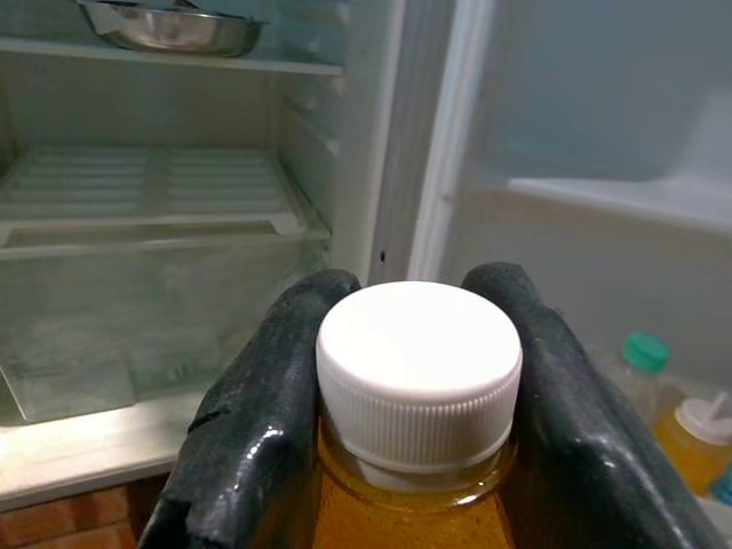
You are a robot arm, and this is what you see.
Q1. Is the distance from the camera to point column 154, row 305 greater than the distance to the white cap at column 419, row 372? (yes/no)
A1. yes

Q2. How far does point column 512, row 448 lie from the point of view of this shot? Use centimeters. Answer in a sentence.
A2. The estimated depth of point column 512, row 448 from the camera is 6.6 cm.

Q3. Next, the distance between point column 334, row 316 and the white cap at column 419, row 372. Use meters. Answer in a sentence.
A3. As the crow flies, point column 334, row 316 to the white cap at column 419, row 372 is 0.017 m.

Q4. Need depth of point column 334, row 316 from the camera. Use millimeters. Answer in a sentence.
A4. Point column 334, row 316 has a depth from the camera of 71 mm.

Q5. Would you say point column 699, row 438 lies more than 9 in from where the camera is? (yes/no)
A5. yes

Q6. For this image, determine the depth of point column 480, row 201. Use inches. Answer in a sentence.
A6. Point column 480, row 201 sits 11.4 in from the camera.

